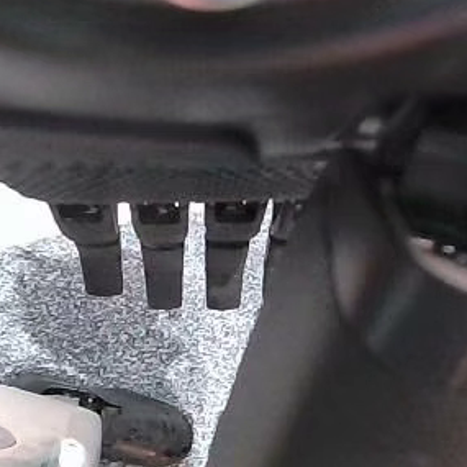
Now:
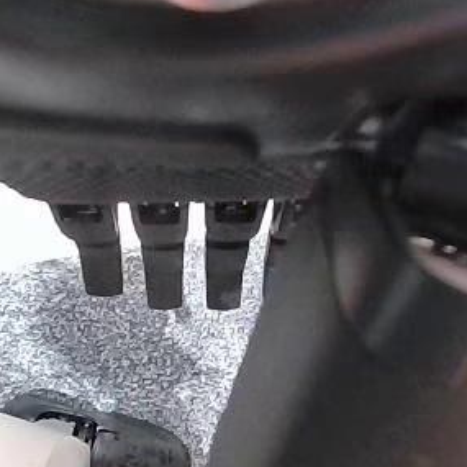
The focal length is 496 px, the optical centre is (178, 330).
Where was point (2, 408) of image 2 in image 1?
[9, 384]
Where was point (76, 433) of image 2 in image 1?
[83, 406]
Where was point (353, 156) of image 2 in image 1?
on the gripper
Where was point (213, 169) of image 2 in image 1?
on the gripper
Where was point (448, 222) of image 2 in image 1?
on the gripper
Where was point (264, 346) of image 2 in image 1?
on the gripper
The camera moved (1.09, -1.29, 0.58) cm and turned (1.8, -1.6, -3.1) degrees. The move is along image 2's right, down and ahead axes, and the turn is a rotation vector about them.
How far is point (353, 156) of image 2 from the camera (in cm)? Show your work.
In image 1: it moves with the camera, so can't triangulate
Depth ~ 5.7 cm
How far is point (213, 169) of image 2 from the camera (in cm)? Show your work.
In image 1: it moves with the camera, so can't triangulate
Depth ~ 6.6 cm
